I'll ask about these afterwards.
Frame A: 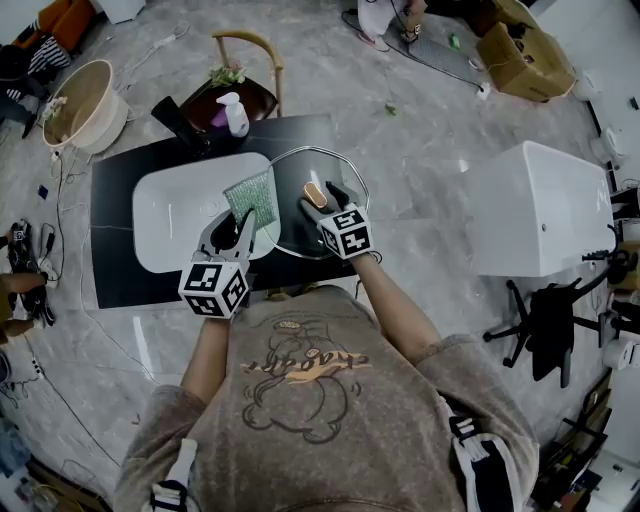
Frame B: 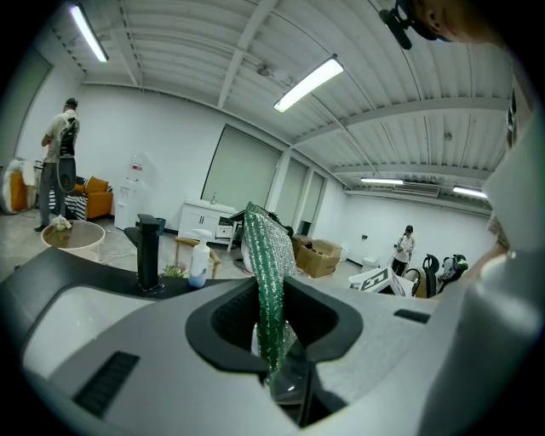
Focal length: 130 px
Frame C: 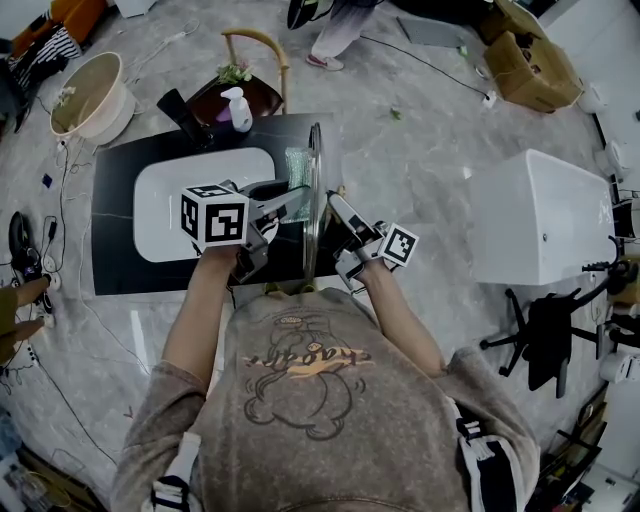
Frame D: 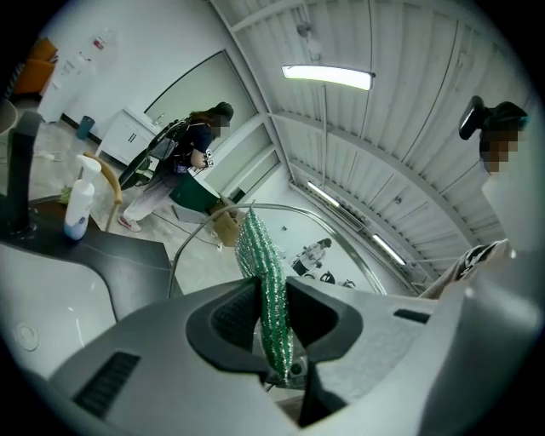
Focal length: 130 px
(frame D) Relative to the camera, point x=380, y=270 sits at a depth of 3.38 metres.
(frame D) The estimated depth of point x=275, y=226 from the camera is 5.03 metres.
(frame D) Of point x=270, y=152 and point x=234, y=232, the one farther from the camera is point x=270, y=152.
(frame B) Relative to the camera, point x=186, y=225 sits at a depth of 1.92 metres.
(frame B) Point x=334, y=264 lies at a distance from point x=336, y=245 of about 0.42 metres.
